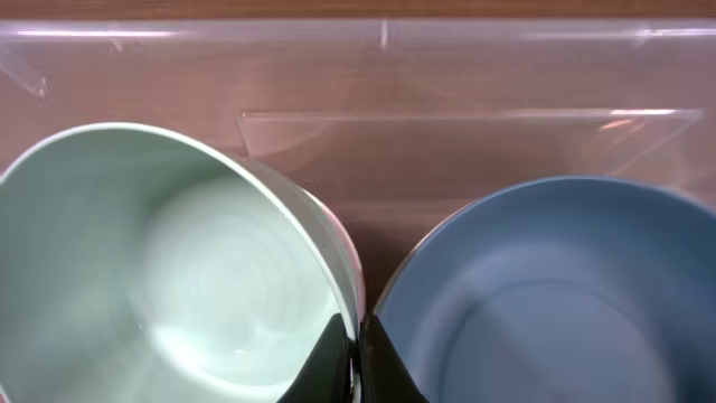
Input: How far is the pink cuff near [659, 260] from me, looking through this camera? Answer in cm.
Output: Can't see any pink cuff.
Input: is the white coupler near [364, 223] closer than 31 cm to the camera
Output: Not in frame.
Input: Is there a blue bowl in view?
Output: Yes.
Input: Range to the spot at [326, 383]? Answer in cm.
Output: About 6.0 cm.
